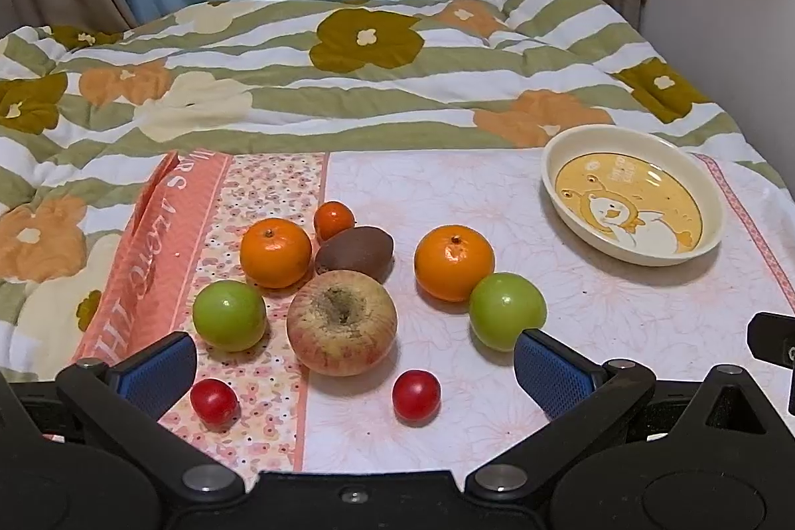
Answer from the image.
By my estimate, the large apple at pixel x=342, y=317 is 310 mm from the camera.
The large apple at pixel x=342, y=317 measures 71 mm across.
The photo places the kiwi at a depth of 384 mm.
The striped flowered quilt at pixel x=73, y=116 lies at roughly 956 mm from the camera.
